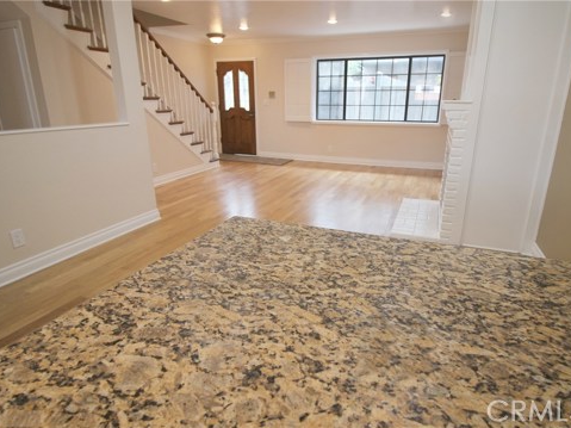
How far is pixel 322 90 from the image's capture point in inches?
284

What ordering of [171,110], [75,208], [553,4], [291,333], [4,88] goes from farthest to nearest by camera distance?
[171,110] → [4,88] → [75,208] → [553,4] → [291,333]

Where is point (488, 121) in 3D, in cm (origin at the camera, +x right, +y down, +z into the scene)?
(159, -73, 270)

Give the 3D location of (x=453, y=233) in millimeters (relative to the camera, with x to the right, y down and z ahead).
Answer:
(1486, 169, 3062)

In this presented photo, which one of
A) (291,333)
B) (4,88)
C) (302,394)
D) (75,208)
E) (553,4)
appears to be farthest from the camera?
(4,88)

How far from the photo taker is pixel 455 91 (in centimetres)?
595

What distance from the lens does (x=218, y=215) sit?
4.14 meters

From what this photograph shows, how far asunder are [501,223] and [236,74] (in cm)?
636

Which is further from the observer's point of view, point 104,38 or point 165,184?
point 165,184

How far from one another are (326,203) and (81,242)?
2.76 metres

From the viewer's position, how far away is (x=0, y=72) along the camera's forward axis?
395cm

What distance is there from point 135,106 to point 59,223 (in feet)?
4.21

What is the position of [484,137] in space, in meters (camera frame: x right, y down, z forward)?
(1.58, -0.61, 2.75)

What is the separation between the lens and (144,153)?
3.65 metres

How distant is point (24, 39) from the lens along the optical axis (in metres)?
3.67

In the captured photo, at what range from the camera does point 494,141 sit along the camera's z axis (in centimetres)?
273

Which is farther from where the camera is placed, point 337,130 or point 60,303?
point 337,130

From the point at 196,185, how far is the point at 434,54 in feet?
15.0

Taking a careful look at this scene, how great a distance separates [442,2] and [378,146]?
3.03 meters

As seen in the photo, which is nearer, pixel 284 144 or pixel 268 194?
pixel 268 194

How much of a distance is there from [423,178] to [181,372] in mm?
5984

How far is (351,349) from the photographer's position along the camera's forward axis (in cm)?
55

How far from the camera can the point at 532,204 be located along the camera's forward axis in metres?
2.74
